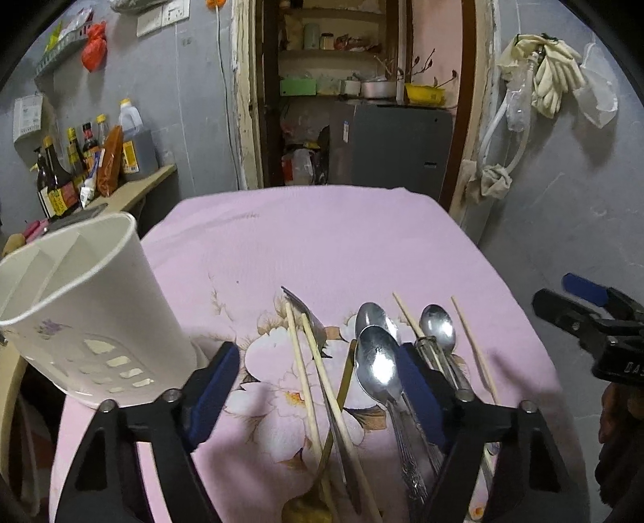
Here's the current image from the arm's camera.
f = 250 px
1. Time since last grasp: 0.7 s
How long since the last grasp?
It has been 0.7 s since the last grasp.
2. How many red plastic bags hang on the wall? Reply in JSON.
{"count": 1}
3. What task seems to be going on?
Spoons and chopsticks are being picked up from the table, likely to go into the white utensil holder.
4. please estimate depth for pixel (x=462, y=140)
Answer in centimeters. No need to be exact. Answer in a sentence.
The depth of pixel (x=462, y=140) is 63 cm.
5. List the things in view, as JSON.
["pink floral tablecloth", "spoons", "chopsticks", "white plastic utensil holder", "bottles", "gloves", "red plastic bag", "yellow basket", "shelves", "gripper jaws"]
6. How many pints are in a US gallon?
8 pints
